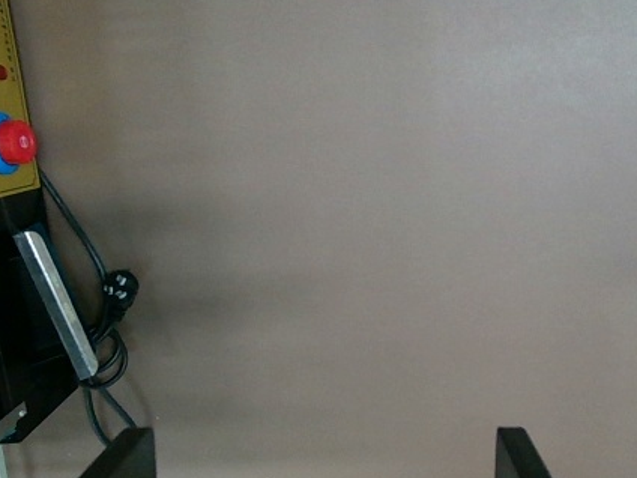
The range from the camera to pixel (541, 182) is 57 centimetres.
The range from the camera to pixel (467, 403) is 63 centimetres.
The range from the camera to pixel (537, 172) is 56 centimetres.
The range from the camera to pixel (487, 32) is 54 centimetres.
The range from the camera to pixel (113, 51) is 58 centimetres.
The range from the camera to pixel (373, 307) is 61 centimetres.
